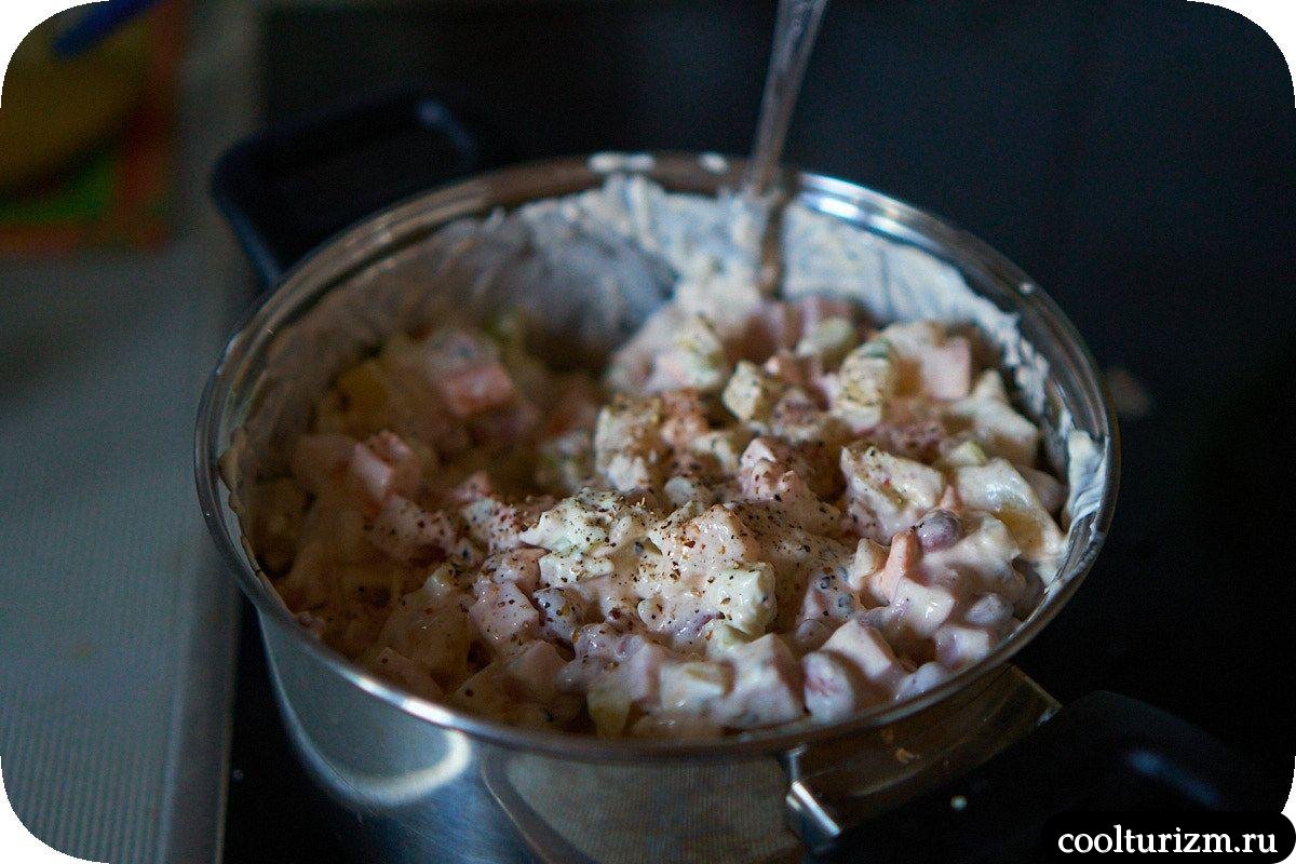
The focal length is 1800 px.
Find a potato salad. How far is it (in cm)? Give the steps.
Pixel: (669, 524)
Opposite edges: (247, 530), (1057, 504)
Size in pixels = √((1057 - 247)² + (530 - 504)²) = 810 px
Real size ≈ 16.9 cm
Depth = focal length · real size / size in pixels = 1800 · 16.9 / 810 = 37.6 cm
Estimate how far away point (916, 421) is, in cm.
39.9
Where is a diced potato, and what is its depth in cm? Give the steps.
Pixel: (887, 489)
Opposite edges: (841, 469), (931, 508)
Size in pixels = √((931 - 841)² + (508 - 469)²) = 98 px
Real size ≈ 2.0 cm
Depth = focal length · real size / size in pixels = 1800 · 2.0 / 98 = 36.7 cm
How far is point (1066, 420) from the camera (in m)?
0.388
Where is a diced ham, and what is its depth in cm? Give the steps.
Pixel: (763, 686)
Opposite edges: (746, 728), (780, 636)
Size in pixels = √((780 - 746)² + (728 - 636)²) = 98 px
Real size ≈ 1.8 cm
Depth = focal length · real size / size in pixels = 1800 · 1.8 / 98 = 33.1 cm
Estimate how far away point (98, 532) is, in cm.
43.8
